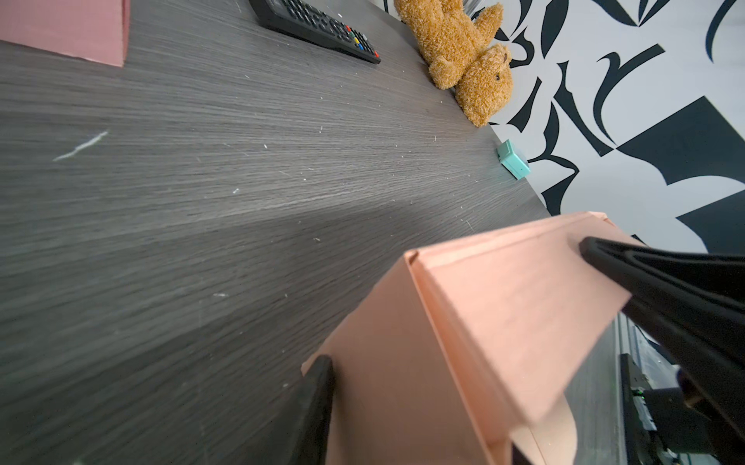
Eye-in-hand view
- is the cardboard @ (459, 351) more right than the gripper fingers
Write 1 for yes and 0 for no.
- 1
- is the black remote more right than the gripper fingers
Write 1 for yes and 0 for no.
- 0
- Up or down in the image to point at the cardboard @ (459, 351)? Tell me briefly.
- Up.
